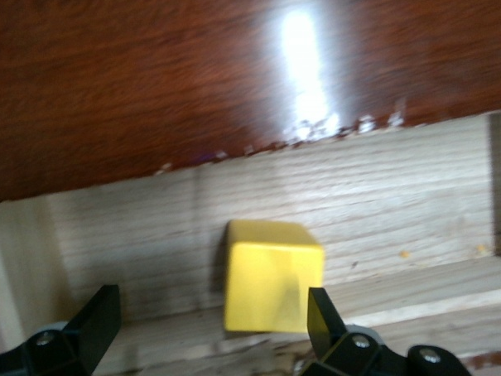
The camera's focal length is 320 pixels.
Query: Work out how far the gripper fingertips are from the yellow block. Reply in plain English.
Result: Measured at the fingertips, my distance to the yellow block is 3.5 cm.
